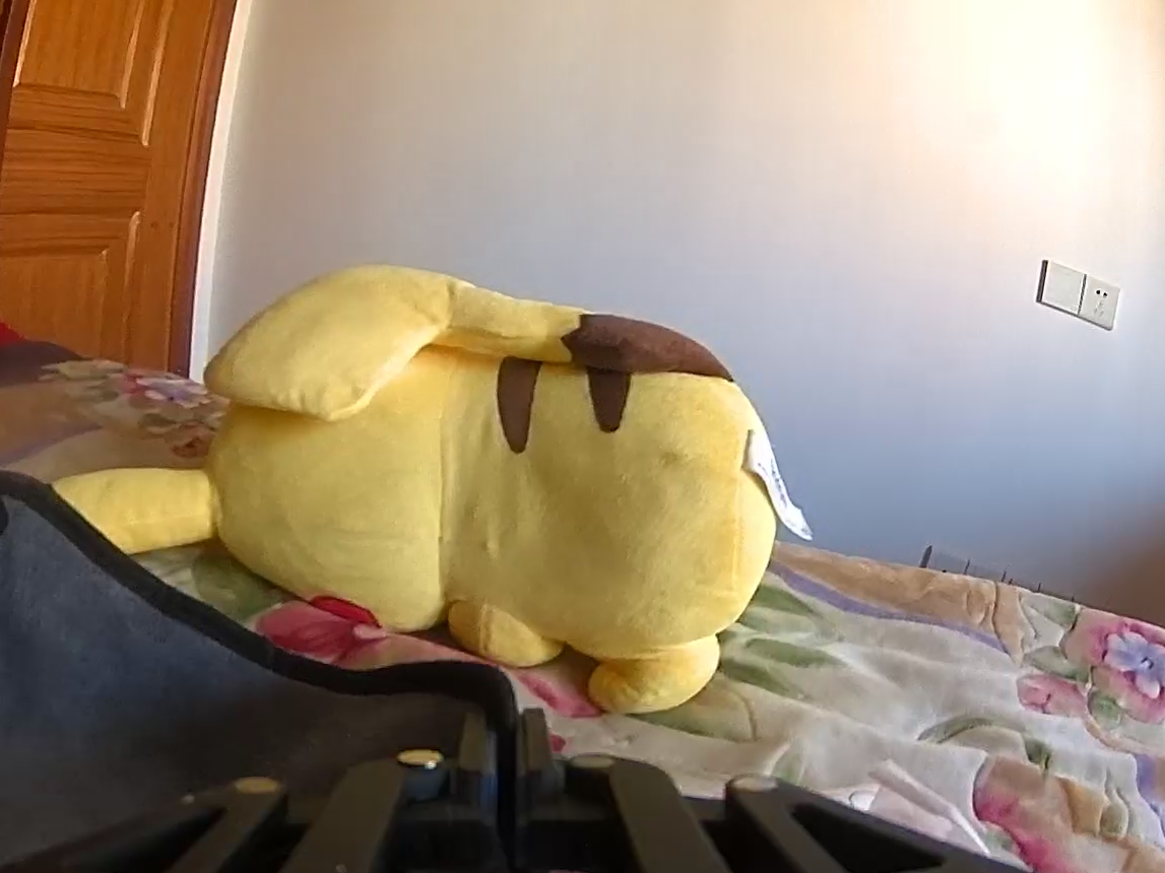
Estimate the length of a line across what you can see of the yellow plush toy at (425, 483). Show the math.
Actual size ~ 20.8 cm
Edges: (380, 621), (488, 291)
Size in pixels = sqrt((488 - 380)**2 + (621 - 291)**2) = 347 px
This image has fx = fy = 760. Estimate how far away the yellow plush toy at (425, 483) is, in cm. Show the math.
Distance = focal length * actual size / size in pixels = 760 * 20.8 / 347 = 45.6 cm
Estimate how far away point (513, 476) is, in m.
0.421
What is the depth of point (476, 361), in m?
0.447
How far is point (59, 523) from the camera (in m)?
0.201
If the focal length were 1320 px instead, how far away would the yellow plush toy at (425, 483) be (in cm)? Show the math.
Distance = focal length * actual size / size in pixels = 1320 * 20.8 / 347 = 79.1 cm
